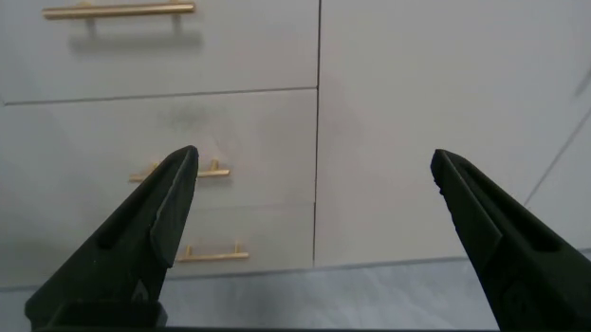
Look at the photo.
the point at (541, 151) distance from lens (cm): 51.7
lens-to-point at (177, 319) distance (cm): 71.2
depth to the point at (76, 217) (cm): 52.9
depth to the point at (290, 87) (cm): 39.7
camera-to-point at (26, 139) distance (cm): 41.3
true distance the point at (541, 151) to the point at (206, 108) (cm): 54.5
line length the point at (177, 319) to the point at (288, 107) (cm): 58.6
